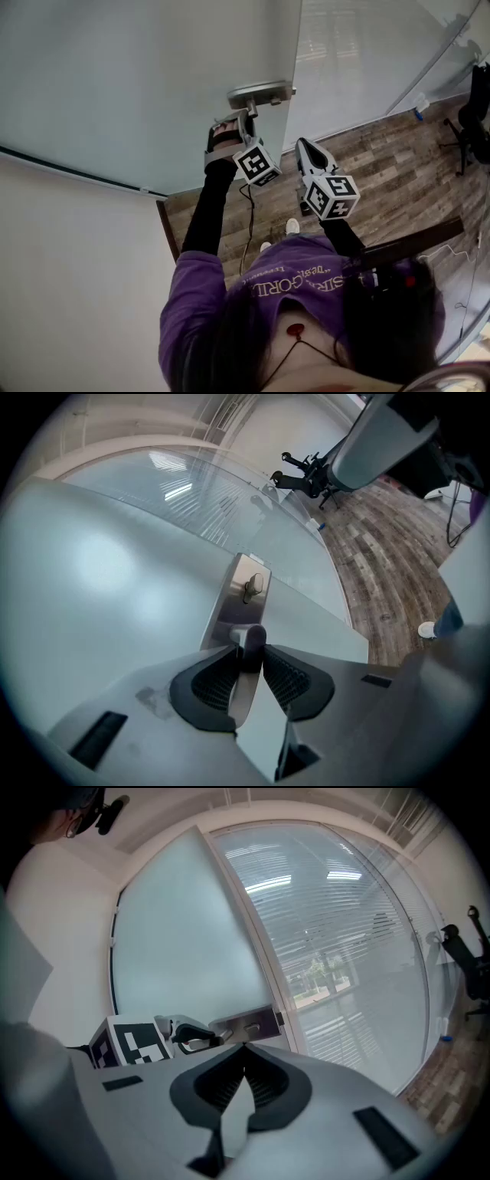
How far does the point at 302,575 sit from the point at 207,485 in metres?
0.776

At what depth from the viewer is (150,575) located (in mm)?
237

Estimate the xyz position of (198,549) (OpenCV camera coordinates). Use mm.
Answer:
(-148, -123, 330)

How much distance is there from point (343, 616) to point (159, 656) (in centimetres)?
108.1

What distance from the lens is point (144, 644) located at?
179mm

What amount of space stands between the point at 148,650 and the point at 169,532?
0.327 meters

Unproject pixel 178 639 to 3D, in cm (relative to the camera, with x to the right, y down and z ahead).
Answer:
(-14.7, 10.7, 22.2)

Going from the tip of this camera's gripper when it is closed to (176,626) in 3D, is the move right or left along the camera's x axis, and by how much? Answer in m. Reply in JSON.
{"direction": "left", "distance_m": 0.162}

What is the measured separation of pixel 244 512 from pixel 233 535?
25.8cm

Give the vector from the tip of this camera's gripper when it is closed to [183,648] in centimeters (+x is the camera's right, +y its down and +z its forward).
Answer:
(-14.4, 7.5, 10.8)

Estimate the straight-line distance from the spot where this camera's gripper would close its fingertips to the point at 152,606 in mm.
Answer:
244

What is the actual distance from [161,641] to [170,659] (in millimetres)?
42

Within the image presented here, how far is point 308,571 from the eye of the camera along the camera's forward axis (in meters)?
0.681

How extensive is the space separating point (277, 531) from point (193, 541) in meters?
0.567

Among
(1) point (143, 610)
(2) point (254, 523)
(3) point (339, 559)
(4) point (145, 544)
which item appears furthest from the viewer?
(3) point (339, 559)

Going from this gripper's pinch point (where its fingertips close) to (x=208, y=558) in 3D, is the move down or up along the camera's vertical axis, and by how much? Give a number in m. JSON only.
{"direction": "up", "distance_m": 0.151}

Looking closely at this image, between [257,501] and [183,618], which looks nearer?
[183,618]

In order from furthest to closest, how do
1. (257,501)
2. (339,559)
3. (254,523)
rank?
(339,559), (257,501), (254,523)

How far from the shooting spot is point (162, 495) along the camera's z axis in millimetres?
335

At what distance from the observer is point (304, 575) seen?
628mm

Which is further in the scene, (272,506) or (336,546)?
(336,546)

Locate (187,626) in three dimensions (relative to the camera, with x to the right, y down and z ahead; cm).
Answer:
(-13.3, 8.4, 24.3)

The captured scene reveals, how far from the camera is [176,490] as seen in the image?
39.2 cm

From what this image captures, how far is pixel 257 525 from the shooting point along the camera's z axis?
59.0 centimetres

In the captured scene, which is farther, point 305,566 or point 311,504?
point 311,504

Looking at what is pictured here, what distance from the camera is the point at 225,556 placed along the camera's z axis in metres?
0.377

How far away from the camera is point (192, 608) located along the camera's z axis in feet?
0.869
